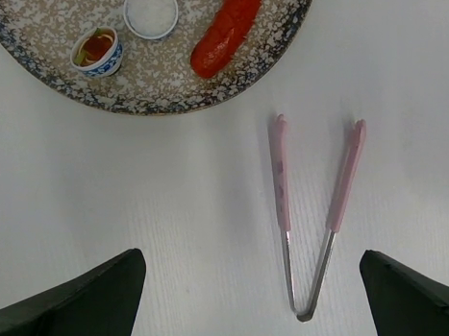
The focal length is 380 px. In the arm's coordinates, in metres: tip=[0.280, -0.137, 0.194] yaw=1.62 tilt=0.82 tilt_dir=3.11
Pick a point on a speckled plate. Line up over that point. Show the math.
Speckled plate: pixel (37, 16)
Going straight down, the gripper lands at: (240, 224)
Offset right in the image: about -0.165 m
Offset up in the image: about 0.168 m
Image right, in the arm's axes = (cos(yaw), sin(yaw)) = (cos(1.62), sin(1.62)) = (-0.049, 0.999)
Image up, in the arm's axes = (-sin(yaw), cos(yaw)) = (-0.999, -0.049)
Move = offset right * image right + offset up * image up = -0.165 * (-0.049, 0.999) + 0.168 * (-0.999, -0.049) = (-0.160, -0.173) m
New position = tip + move = (0.280, -0.137) + (-0.160, -0.173) = (0.120, -0.310) m
Length of the move = sqrt((-0.160)^2 + (-0.173)^2) = 0.236 m
Lined up already (within 0.02 m)? 0.236 >= 0.02, so no
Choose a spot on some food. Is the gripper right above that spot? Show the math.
Food: pixel (234, 21)
Going straight down, the gripper lands at: (240, 224)
Offset right in the image: about -0.007 m
Offset up in the image: about 0.160 m
Image right, in the arm's axes = (cos(yaw), sin(yaw)) = (cos(1.62), sin(1.62)) = (-0.049, 0.999)
Image up, in the arm's axes = (-sin(yaw), cos(yaw)) = (-0.999, -0.049)
Move = offset right * image right + offset up * image up = -0.007 * (-0.049, 0.999) + 0.160 * (-0.999, -0.049) = (-0.159, -0.015) m
New position = tip + move = (0.280, -0.137) + (-0.159, -0.015) = (0.121, -0.152) m
Length of the move = sqrt((-0.159)^2 + (-0.015)^2) = 0.160 m
Lined up (within 0.02 m)? 0.160 >= 0.02, so no
